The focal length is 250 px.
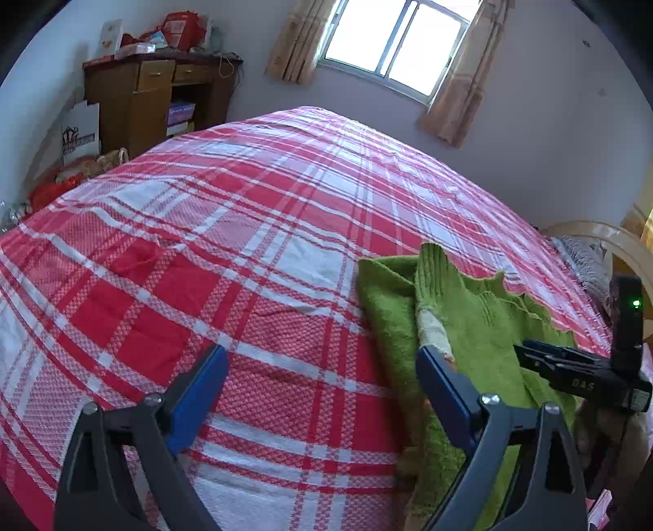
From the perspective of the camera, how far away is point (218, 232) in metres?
0.166

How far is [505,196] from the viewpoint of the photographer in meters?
1.696

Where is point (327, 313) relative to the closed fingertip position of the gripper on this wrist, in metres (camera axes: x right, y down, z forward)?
(0.005, -0.013, 0.023)

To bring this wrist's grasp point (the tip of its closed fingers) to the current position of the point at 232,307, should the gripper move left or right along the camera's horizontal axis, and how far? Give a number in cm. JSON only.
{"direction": "left", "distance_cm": 4.7}

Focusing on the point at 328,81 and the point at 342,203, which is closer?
the point at 342,203

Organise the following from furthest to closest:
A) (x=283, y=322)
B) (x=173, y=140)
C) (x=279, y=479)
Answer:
1. (x=173, y=140)
2. (x=283, y=322)
3. (x=279, y=479)

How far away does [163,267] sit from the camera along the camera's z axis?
0.127 m

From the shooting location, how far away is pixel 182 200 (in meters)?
0.176

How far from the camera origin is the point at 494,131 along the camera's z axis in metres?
1.397

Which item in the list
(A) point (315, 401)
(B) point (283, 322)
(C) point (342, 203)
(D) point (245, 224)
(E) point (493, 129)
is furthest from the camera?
(E) point (493, 129)

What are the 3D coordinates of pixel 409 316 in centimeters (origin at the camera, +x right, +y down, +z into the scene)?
(5.9, 2.5, 15.6)

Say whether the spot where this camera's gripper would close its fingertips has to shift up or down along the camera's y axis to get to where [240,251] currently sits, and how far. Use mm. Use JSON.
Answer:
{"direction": "up", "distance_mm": 52}

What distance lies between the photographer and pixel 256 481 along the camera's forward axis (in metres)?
0.076

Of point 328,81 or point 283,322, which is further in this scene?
point 328,81

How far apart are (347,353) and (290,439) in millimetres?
60

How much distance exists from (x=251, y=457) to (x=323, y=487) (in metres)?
0.035

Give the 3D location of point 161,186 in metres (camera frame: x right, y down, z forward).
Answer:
(-0.142, -0.083, 0.181)

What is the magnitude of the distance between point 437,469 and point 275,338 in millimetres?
107

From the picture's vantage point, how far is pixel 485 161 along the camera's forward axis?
158.5 cm

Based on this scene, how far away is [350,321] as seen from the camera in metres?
0.157

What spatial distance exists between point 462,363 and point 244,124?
20.99 inches

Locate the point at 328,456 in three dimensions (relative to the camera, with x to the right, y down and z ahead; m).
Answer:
(0.004, 0.083, 0.094)

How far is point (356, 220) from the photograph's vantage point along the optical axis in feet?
0.828

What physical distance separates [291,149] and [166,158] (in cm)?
19.3

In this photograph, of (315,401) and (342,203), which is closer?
(315,401)

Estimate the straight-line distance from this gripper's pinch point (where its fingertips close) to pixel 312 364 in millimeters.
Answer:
12

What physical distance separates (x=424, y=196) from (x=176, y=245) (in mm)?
442
